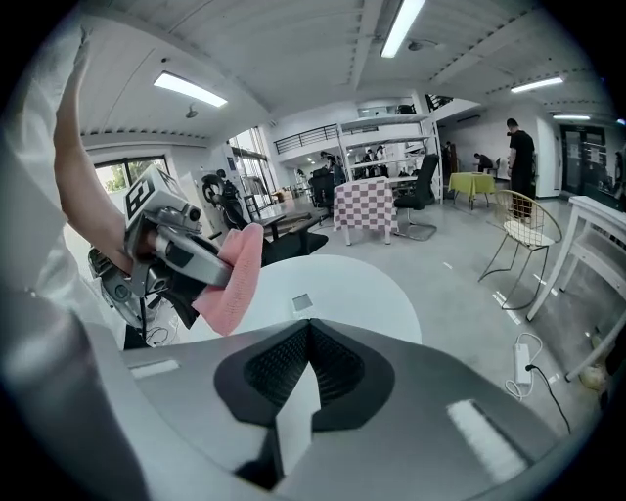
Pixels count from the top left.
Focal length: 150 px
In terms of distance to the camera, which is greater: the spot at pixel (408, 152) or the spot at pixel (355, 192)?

the spot at pixel (408, 152)

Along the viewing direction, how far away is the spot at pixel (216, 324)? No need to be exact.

12 cm

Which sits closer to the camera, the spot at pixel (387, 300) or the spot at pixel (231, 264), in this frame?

the spot at pixel (231, 264)

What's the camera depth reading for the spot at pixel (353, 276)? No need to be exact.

35 cm

